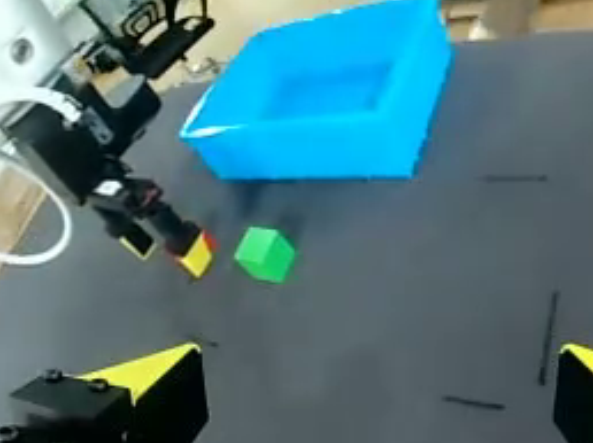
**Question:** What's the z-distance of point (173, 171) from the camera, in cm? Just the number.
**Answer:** 58.3

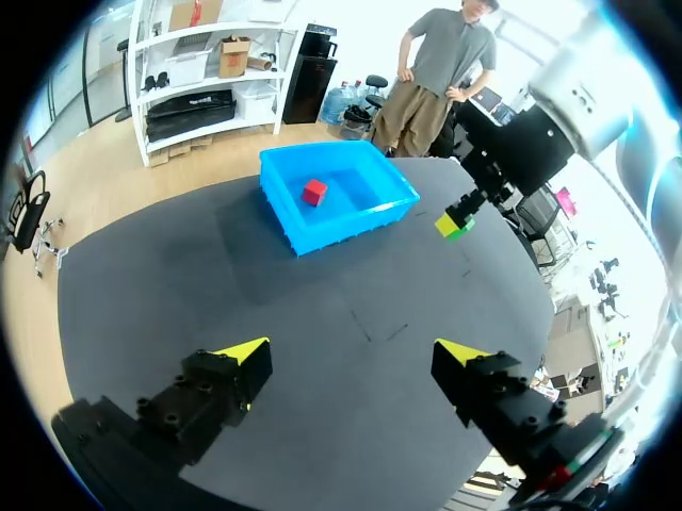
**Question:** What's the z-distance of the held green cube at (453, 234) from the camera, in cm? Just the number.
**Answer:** 24.2

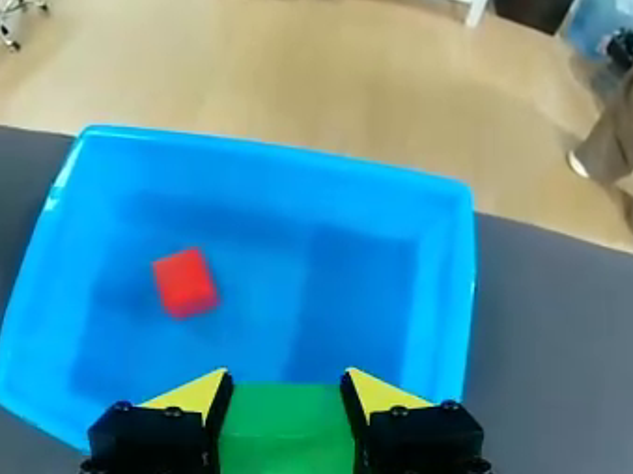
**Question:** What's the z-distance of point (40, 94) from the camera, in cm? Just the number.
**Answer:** 121.4

